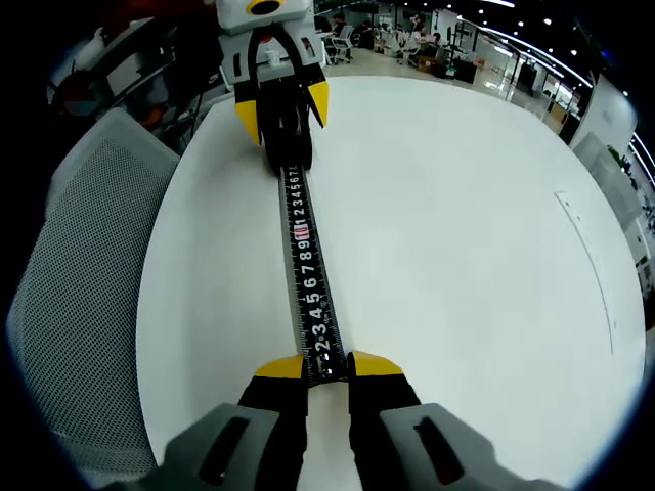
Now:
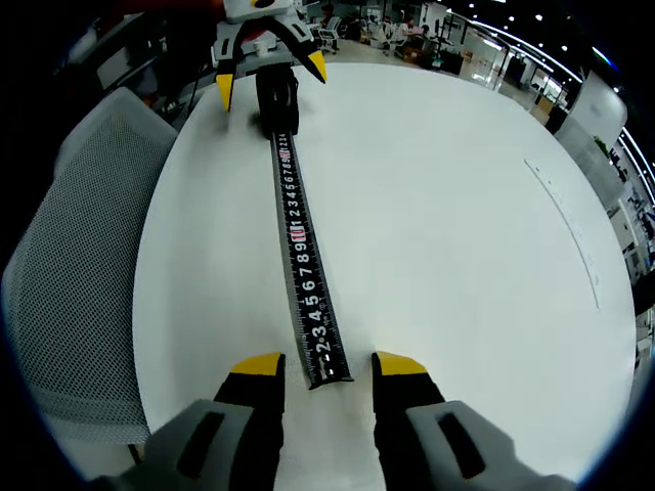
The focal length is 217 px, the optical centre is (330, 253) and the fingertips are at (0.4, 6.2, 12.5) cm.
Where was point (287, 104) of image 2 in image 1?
[296, 133]
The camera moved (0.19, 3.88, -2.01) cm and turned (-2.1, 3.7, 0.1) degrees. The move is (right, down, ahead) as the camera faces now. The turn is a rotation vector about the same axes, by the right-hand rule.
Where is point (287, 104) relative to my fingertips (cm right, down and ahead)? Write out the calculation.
In image 1: (296, 133)
Lens distortion: too large to triangulate
Depth ≈ 19.7 cm
Right of the camera ≈ -4.9 cm
Down from the camera ≈ -16.6 cm
Offset = (right, down, depth) − fingertips = (-4.9, -16.6, 19.7) − (0.4, 6.2, 12.5) = (-5.3, -22.8, 7.2) cm
Would the fingertips close on that exact spot? no
